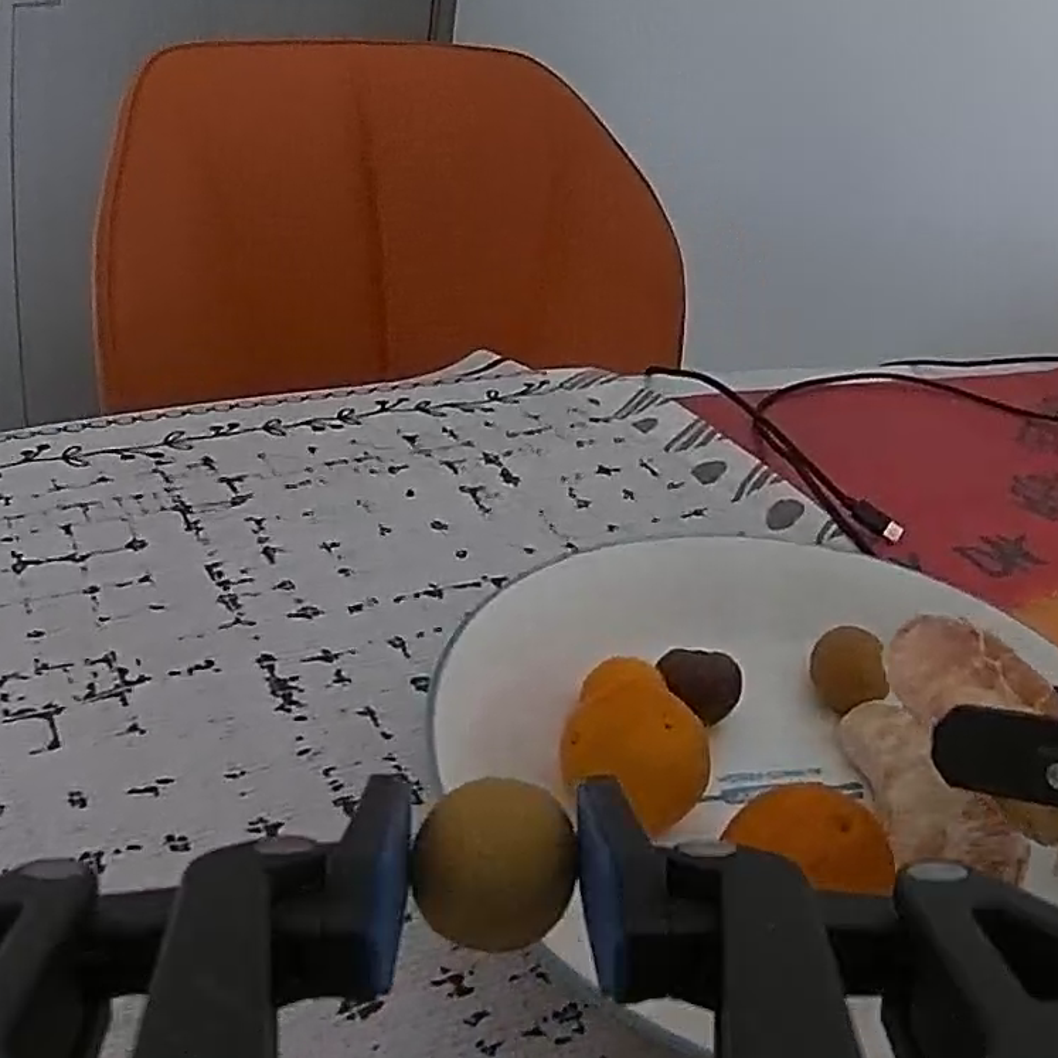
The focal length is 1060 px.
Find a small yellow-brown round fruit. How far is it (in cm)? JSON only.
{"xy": [497, 854], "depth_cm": 12.8}
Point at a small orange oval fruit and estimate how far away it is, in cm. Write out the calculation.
Pixel: (632, 732)
Opposite edges: (582, 699), (689, 810)
Span in the image = √((689 − 582)² + (810 − 699)²) = 154 px
Actual span ≈ 3.9 cm
Depth = focal length × actual span ÷ span in the image = 1060 × 3.9 ÷ 154 = 26.8 cm
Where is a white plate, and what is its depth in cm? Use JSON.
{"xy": [749, 598], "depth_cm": 33.4}
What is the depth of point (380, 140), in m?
0.766
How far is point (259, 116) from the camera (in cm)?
68.7
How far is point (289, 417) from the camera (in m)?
0.481
